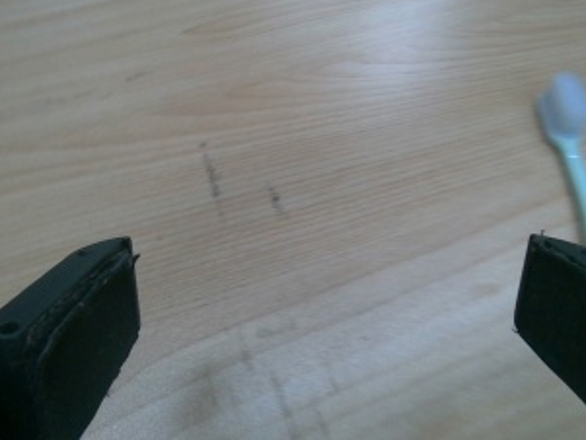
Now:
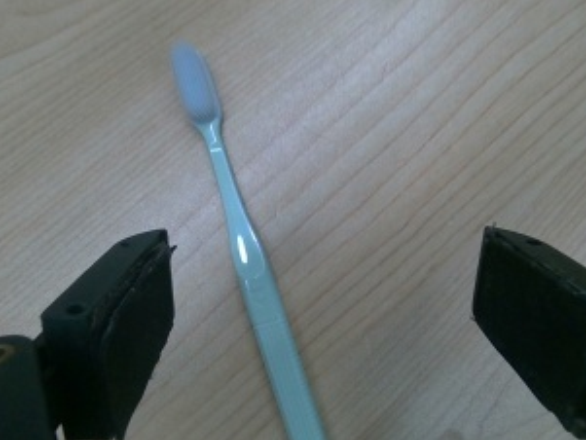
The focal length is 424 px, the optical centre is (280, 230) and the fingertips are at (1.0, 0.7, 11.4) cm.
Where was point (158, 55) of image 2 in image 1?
[518, 93]
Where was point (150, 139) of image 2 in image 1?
[503, 140]
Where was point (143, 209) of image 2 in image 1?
[489, 186]
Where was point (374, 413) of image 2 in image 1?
out of view
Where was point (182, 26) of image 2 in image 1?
[542, 81]
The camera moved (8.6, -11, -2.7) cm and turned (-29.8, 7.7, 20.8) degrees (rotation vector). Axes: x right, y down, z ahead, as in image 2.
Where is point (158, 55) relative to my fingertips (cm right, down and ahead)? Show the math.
Match in image 1: (518, 93)
Lens distortion: small
Corrected for the turn = (518, 93) rotated by (29.8, -7.7, -20.8) degrees = (402, -321)
Shift in y = -321 - 55 = -376 px
Pixels from centre = -321 - 230 = -551 px
Depth = (focal length * move down - pixels from centre * move ahead) / shift = (424 * (-11) - (-551) * (-2.7)) / (-376) = (-4664 - 1487.7) / (-376) = -6151.7 / (-376) = 16.4 cm
Right of the camera = (x - centre x) * depth / focal length = (158 - 280) * 16.4 / 424 = -4.7 cm
Down from the camera = (y - centre y) * depth / focal length = (55 - 230) * 16.4 / 424 = -6.8 cm
Offset = (right, down, depth) - fingertips = (-4.7, -6.8, 16.4) - (1.0, 0.7, 11.4) = (-5.7, -7.5, 5.0) cm
Is that point where the fingertips would close? no
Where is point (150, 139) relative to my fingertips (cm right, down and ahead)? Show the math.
Match in image 1: (503, 140)
Lens distortion: small
Corrected for the turn = (503, 140) rotated by (29.8, -7.7, -20.8) degrees = (394, -225)
Shift in y = -225 - 139 = -364 px
Pixels from centre = -225 - 230 = -455 px
Depth = (focal length * move down - pixels from centre * move ahead) / shift = (424 * (-11) - (-455) * (-2.7)) / (-364) = (-4664 - 1228.5) / (-364) = -5892.5 / (-364) = 16.2 cm
Right of the camera = (x - centre x) * depth / focal length = (150 - 280) * 16.2 / 424 = -5.0 cm
Down from the camera = (y - centre y) * depth / focal length = (139 - 230) * 16.2 / 424 = -3.5 cm
Offset = (right, down, depth) - fingertips = (-5.0, -3.5, 16.2) - (1.0, 0.7, 11.4) = (-6.0, -4.2, 4.8) cm
Is that point where the fingertips would close? no
